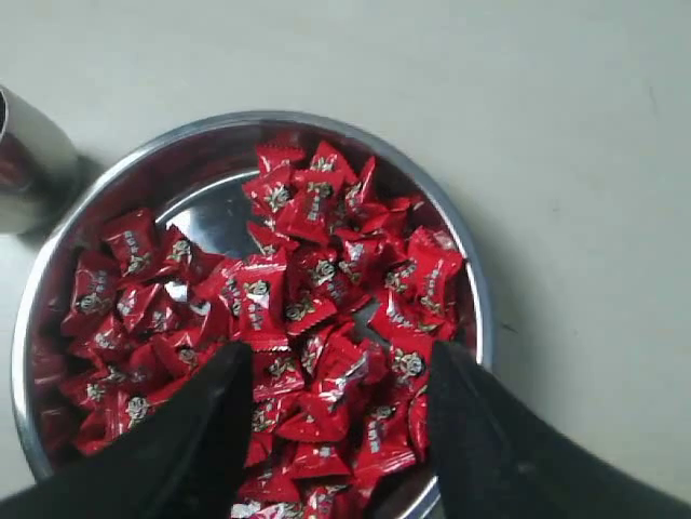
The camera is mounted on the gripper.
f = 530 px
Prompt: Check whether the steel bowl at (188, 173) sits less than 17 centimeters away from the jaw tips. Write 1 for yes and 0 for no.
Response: 0

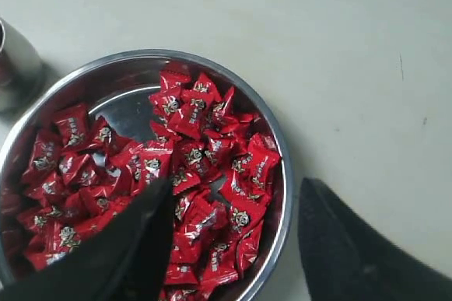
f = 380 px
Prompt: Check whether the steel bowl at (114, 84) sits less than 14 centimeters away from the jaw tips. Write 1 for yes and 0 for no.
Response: 0

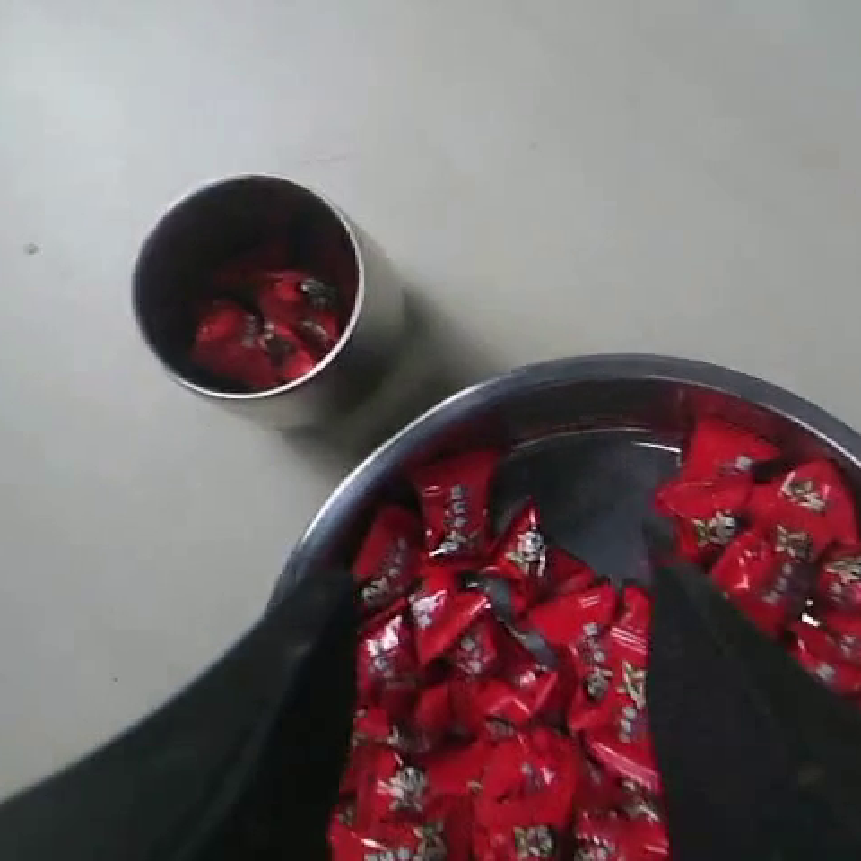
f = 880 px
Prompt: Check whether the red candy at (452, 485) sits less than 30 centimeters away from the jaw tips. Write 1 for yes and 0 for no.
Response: 1

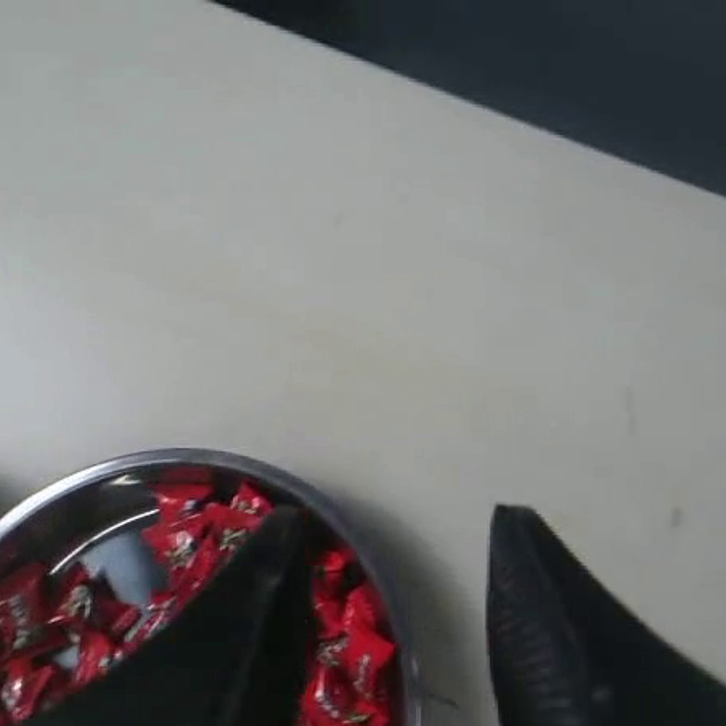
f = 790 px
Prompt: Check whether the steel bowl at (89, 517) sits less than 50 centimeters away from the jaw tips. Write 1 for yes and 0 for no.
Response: 1

